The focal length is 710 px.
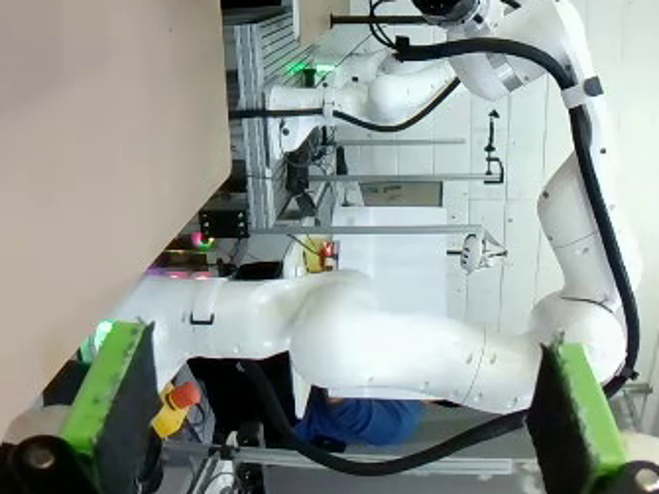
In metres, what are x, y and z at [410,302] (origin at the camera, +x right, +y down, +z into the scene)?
(0.258, 0.178, 2.279)

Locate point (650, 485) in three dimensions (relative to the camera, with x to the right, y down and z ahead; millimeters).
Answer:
(47, 36, 94)

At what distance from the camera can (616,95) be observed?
321.3cm

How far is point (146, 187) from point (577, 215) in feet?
1.68

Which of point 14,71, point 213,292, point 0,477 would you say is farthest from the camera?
point 213,292

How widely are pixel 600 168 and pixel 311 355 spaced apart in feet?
1.35

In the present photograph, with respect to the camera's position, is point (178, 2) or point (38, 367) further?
point (178, 2)

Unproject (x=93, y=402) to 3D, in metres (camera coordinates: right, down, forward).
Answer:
(-0.040, 0.027, 0.116)

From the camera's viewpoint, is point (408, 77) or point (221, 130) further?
point (408, 77)

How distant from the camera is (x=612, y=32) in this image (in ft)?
10.21

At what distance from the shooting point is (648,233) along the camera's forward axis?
3.42 m

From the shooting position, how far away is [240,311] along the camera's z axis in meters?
0.94

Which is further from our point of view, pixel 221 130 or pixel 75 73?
pixel 221 130

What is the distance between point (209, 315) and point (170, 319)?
56 mm

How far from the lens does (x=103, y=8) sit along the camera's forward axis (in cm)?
66.4

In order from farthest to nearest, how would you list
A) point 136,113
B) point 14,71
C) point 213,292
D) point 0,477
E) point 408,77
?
point 408,77 > point 213,292 > point 136,113 > point 14,71 > point 0,477

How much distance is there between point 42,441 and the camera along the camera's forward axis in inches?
3.91

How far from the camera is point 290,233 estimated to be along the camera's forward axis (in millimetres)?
2070

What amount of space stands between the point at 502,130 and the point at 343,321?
8.473 ft

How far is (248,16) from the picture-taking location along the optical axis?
1936mm

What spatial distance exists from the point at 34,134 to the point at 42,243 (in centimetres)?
9.2

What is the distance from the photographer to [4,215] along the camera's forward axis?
0.52 m

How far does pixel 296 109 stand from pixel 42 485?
185.5 cm
